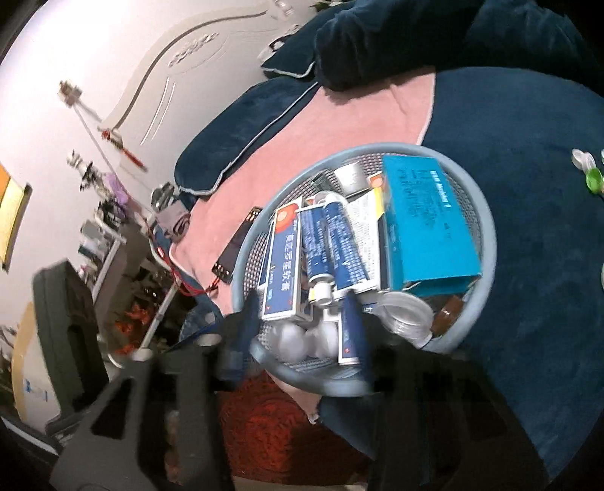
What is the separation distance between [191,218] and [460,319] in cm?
67.9

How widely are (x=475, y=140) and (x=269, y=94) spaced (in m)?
0.77

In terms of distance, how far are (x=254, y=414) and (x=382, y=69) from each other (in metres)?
1.20

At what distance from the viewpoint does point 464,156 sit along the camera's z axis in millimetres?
247

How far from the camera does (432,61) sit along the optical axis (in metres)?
0.39

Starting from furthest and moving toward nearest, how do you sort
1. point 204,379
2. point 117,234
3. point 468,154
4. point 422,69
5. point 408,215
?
1. point 117,234
2. point 422,69
3. point 468,154
4. point 408,215
5. point 204,379

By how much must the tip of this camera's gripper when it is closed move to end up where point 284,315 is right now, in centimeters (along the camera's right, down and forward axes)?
(-1.2, 2.3, 4.8)

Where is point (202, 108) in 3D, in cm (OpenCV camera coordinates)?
(-41.2, -56.5, 81.9)

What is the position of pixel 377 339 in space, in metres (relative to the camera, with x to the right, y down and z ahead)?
(0.031, 0.038, 0.081)

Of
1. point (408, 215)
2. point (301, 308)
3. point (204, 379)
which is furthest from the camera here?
point (301, 308)

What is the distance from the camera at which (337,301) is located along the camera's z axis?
0.506 ft

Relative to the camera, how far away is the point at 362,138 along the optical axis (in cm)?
40.9

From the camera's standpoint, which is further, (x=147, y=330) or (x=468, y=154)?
(x=147, y=330)

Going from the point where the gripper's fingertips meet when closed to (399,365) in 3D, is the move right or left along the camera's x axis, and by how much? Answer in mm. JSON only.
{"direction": "right", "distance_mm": 33}

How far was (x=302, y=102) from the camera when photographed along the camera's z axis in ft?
2.31

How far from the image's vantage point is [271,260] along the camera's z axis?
0.22 metres

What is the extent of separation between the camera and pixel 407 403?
0.05 meters

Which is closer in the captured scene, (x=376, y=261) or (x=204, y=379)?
(x=204, y=379)

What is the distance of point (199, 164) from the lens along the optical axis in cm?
66.9

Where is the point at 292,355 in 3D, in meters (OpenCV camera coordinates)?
(-0.005, 0.094, 0.174)

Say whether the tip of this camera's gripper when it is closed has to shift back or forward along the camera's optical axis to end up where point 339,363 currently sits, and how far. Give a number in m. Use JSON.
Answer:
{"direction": "forward", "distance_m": 0.026}

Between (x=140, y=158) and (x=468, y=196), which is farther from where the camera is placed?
(x=140, y=158)

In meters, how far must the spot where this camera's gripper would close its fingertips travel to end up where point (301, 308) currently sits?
0.05

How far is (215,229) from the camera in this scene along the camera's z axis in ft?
1.65

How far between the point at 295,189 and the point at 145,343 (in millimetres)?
829

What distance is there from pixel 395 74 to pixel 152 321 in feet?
3.69

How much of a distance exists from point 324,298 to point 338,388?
6.3cm
